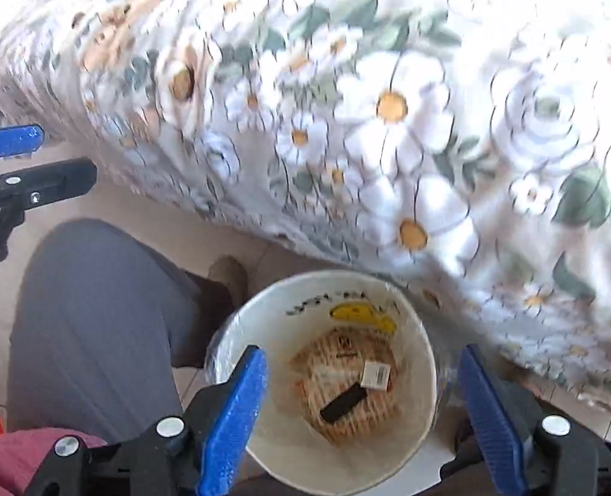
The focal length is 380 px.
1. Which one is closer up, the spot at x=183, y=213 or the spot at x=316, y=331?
Of the spot at x=183, y=213 and the spot at x=316, y=331, the one in front from the camera's view is the spot at x=316, y=331.
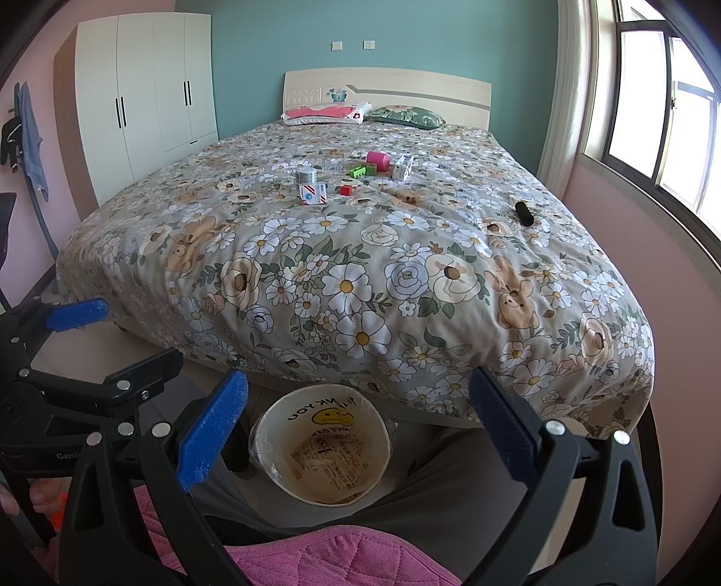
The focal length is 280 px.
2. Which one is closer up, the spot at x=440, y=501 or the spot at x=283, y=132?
Of the spot at x=440, y=501 and the spot at x=283, y=132, the one in front from the camera's view is the spot at x=440, y=501.
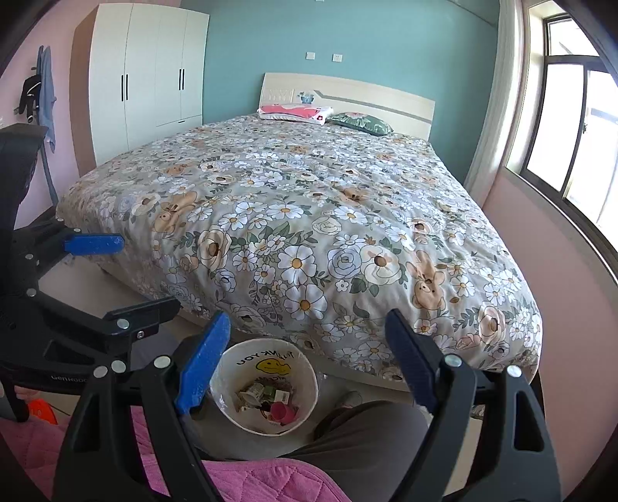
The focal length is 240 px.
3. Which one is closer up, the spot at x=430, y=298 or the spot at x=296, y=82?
Of the spot at x=430, y=298 and the spot at x=296, y=82, the one in front from the camera's view is the spot at x=430, y=298.
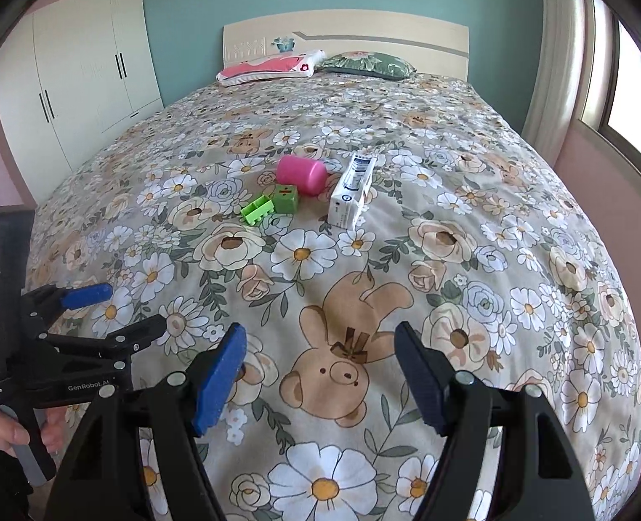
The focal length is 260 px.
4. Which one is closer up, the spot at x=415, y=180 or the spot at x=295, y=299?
Of the spot at x=415, y=180 and the spot at x=295, y=299, the one in front from the camera's view is the spot at x=295, y=299.
